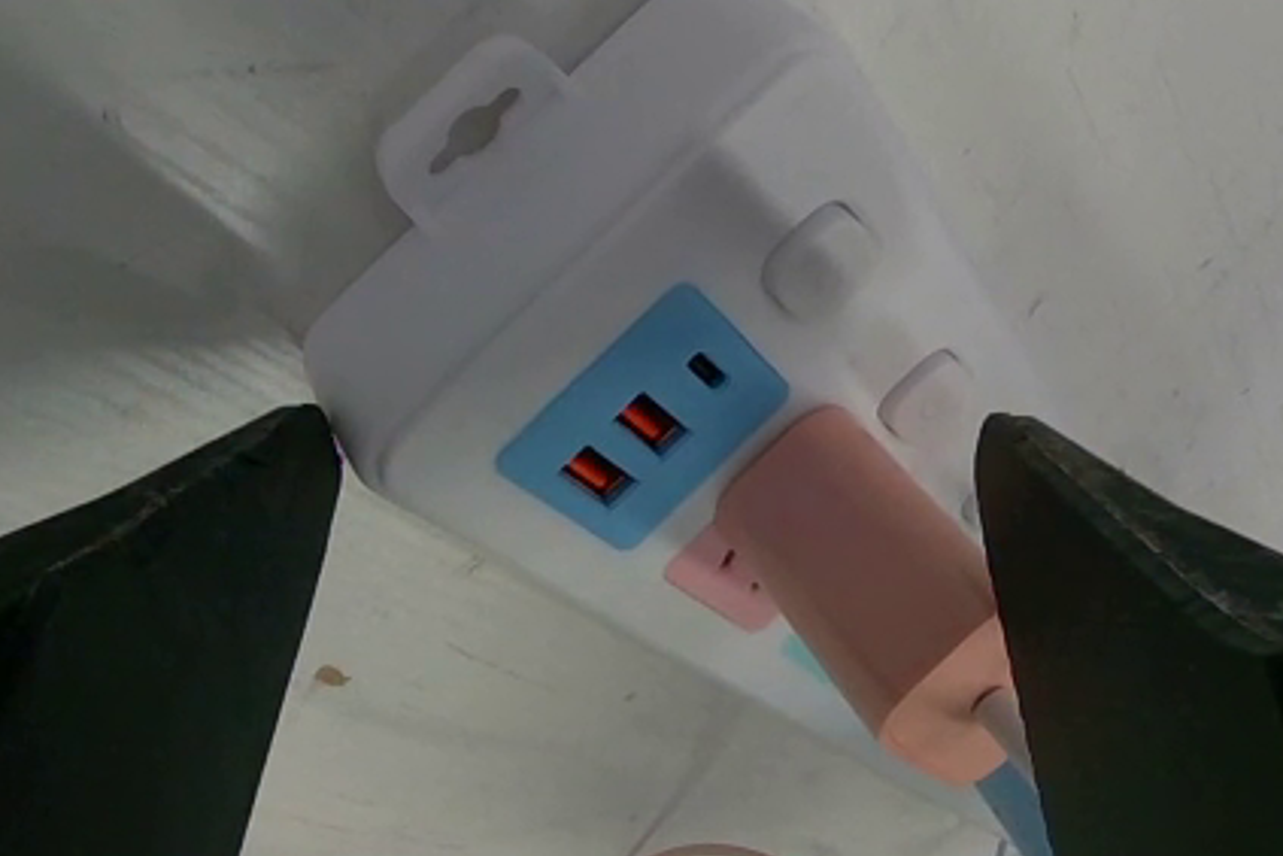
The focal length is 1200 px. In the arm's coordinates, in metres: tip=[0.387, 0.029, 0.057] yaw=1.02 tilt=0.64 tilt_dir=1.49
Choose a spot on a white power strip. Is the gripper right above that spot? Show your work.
White power strip: pixel (677, 247)
Where the gripper would land: (629, 416)
Gap right in the image ~ 0.007 m
Gap up in the image ~ 0.023 m
Image right, in the arm's axes = (cos(yaw), sin(yaw)) = (cos(1.02), sin(1.02)) = (0.523, 0.852)
Image up, in the arm's axes = (-sin(yaw), cos(yaw)) = (-0.852, 0.523)
Move = gap right * image right + gap up * image up = 0.007 * (0.523, 0.852) + 0.023 * (-0.852, 0.523) = (-0.016, 0.018) m
Goal = tip + move = (0.387, 0.029) + (-0.016, 0.018) = (0.371, 0.047) m
Distance to move = sqrt((-0.016)**2 + 0.018**2) = 0.024 m
Lined up (within 0.02 m)? 0.024 >= 0.02, so no
